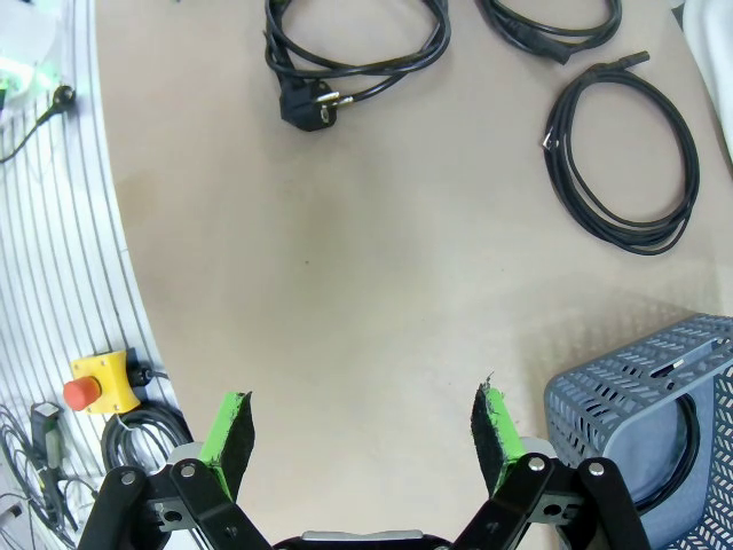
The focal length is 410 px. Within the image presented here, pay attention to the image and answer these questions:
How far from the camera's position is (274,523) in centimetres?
33.8

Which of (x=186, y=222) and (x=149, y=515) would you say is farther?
(x=186, y=222)

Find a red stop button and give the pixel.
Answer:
(83, 390)

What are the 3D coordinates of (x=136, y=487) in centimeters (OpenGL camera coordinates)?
(-5.3, -4.7, -7.7)

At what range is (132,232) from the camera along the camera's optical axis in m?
0.322

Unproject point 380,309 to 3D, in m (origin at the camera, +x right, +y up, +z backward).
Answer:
(0.012, -0.021, -0.319)

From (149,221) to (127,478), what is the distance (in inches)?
11.47

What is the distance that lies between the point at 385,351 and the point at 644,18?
424mm

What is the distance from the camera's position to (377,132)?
309mm

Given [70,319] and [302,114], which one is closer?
[302,114]

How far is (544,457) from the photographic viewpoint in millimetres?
90

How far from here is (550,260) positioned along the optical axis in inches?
12.29

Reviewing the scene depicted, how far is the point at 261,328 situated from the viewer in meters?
0.324

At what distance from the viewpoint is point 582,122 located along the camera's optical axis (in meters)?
0.302

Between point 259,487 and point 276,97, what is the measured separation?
338 millimetres

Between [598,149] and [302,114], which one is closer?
[302,114]

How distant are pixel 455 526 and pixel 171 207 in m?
0.381

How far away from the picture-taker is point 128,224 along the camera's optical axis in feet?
1.054
